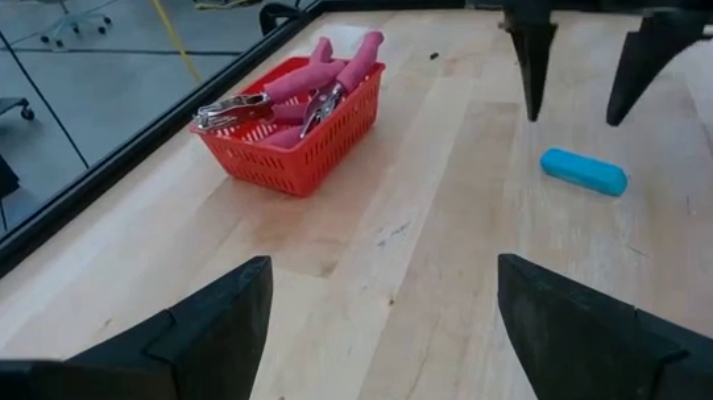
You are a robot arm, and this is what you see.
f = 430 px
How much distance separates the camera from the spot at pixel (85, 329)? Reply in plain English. The depth is 0.272 m.
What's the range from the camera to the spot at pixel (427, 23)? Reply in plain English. 0.615 m or so.
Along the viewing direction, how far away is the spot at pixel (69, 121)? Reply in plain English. Around 2.600 m.
